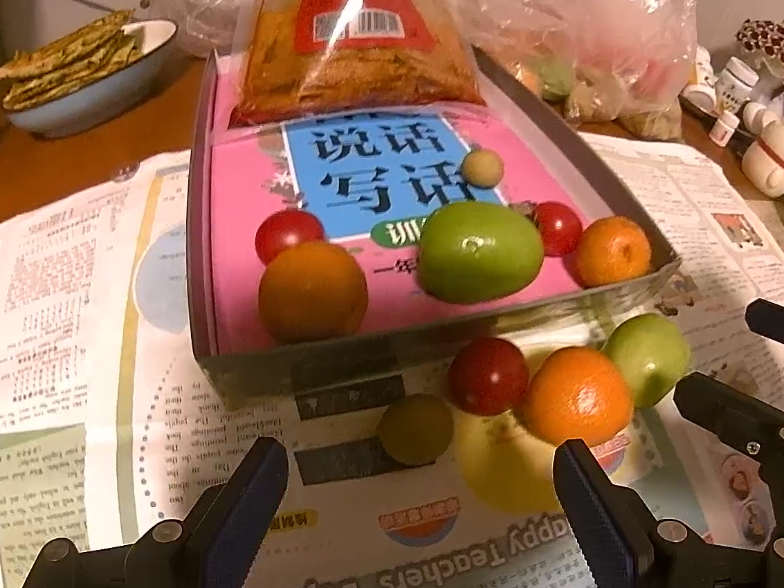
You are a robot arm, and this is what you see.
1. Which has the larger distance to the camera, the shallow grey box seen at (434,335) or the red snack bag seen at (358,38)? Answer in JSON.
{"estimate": "red snack bag"}
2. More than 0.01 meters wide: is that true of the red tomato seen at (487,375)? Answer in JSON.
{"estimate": true}
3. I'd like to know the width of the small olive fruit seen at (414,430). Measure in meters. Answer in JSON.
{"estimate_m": 0.028}
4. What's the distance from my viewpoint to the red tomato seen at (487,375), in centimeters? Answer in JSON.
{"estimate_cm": 15.4}
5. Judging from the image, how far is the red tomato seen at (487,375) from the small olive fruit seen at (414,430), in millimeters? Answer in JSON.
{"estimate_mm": 33}
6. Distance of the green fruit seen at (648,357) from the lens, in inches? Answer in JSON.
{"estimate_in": 6.4}
